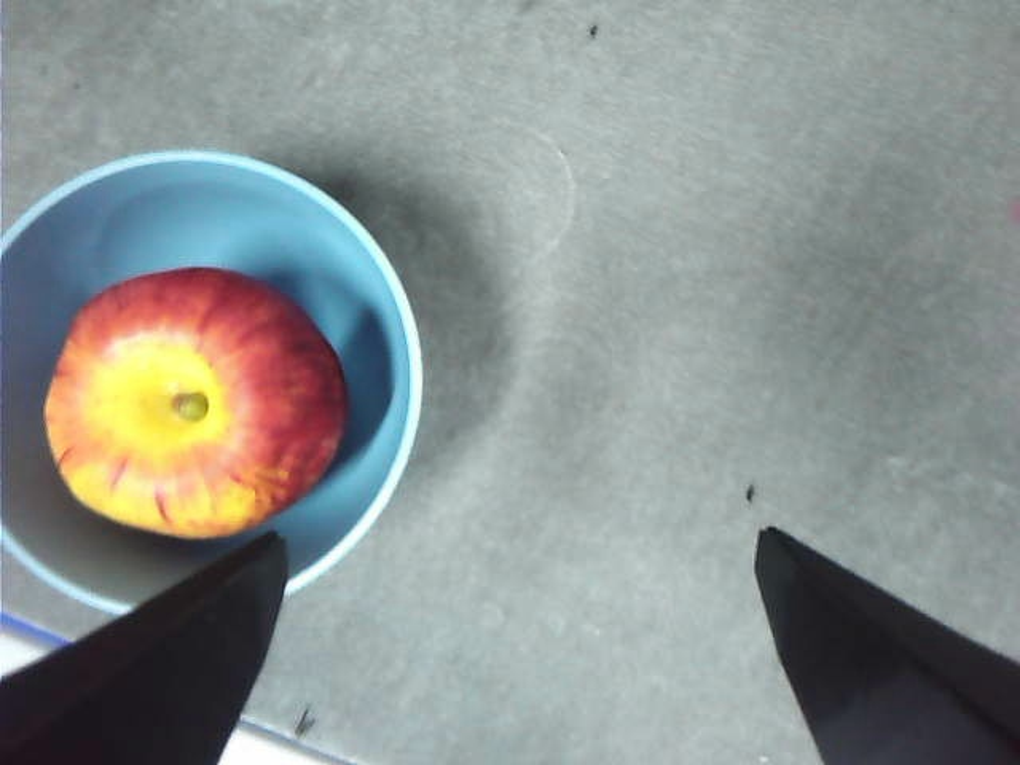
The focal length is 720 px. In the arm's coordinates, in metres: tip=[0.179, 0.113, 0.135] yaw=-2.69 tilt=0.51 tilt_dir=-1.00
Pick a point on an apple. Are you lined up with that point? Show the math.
Apple: pixel (196, 399)
Spot straight below the gripper: (545, 516)
Offset right in the picture: about -0.084 m
Offset up in the picture: about 0.031 m
Picture right, in the arm's axes = (cos(yaw), sin(yaw)) = (cos(-2.69), sin(-2.69)) = (-0.900, -0.436)
Picture up, in the arm's axes = (-sin(yaw), cos(yaw)) = (0.436, -0.900)
Move = offset right * picture right + offset up * picture up = -0.084 * (-0.900, -0.436) + 0.031 * (0.436, -0.900) = (0.089, 0.009) m
Target = tip + move = (0.179, 0.113) + (0.089, 0.009) = (0.268, 0.122) m
Length of the move = sqrt(0.089^2 + 0.009^2) = 0.089 m
Lined up (within 0.02 m)? 0.089 >= 0.02, so no
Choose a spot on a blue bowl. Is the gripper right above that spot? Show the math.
Blue bowl: pixel (144, 214)
Spot straight below the gripper: (545, 516)
Offset right in the picture: about -0.114 m
Offset up in the picture: about 0.086 m
Picture right, in the arm's axes = (cos(yaw), sin(yaw)) = (cos(-2.69), sin(-2.69)) = (-0.900, -0.436)
Picture up, in the arm's axes = (-sin(yaw), cos(yaw)) = (0.436, -0.900)
Move = offset right * picture right + offset up * picture up = -0.114 * (-0.900, -0.436) + 0.086 * (0.436, -0.900) = (0.140, -0.028) m
Target = tip + move = (0.179, 0.113) + (0.140, -0.028) = (0.319, 0.085) m
Length of the move = sqrt(0.140^2 + (-0.028)^2) = 0.143 m
Lined up (within 0.02 m)? 0.143 >= 0.02, so no
